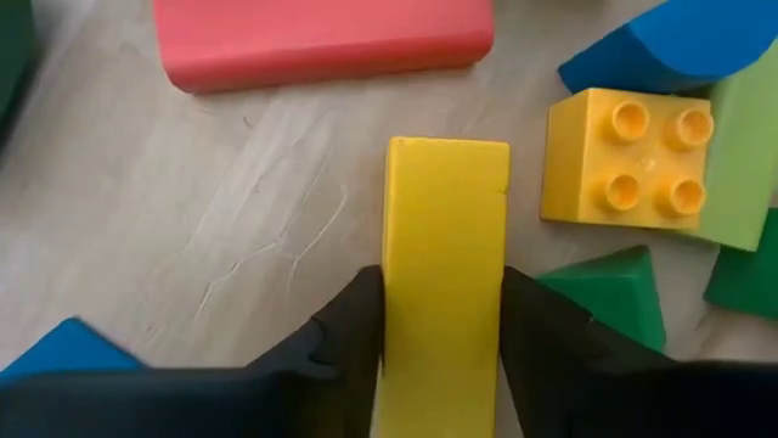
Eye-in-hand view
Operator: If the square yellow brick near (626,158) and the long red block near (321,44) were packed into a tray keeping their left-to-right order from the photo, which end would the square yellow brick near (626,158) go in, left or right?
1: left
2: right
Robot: 2
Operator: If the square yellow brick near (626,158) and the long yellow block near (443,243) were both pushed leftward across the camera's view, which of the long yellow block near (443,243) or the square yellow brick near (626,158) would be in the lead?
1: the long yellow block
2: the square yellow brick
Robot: 1
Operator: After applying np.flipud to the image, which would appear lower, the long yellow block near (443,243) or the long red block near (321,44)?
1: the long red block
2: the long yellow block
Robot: 1
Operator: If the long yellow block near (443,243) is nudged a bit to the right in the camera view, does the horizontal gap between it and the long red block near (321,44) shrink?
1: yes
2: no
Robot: 2
